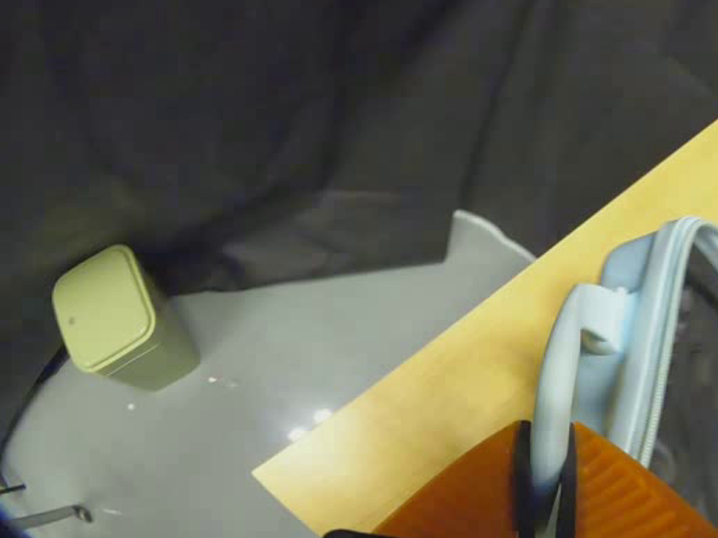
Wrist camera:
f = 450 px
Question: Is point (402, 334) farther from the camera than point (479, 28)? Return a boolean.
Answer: true

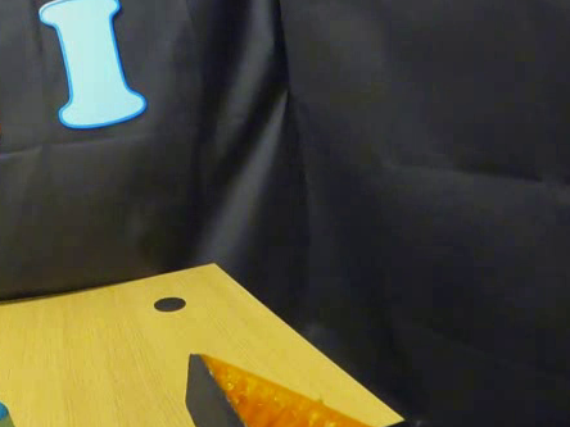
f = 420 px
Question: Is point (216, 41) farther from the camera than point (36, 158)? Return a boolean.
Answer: true

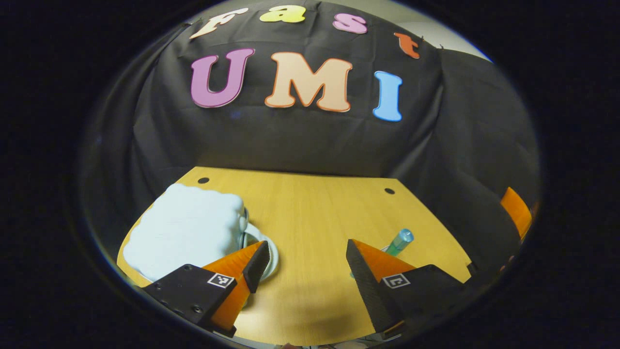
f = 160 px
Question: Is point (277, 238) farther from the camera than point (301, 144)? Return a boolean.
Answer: false

